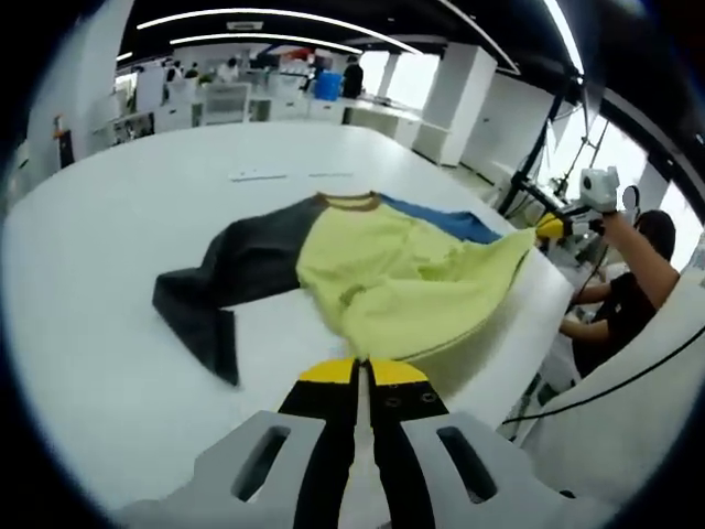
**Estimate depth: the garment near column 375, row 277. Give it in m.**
around 0.307 metres

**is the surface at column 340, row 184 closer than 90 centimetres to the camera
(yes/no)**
yes

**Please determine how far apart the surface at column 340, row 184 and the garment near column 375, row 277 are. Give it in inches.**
around 10.9 inches

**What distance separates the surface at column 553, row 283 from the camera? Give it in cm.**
around 44.9 centimetres

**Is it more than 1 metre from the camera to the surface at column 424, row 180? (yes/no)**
no

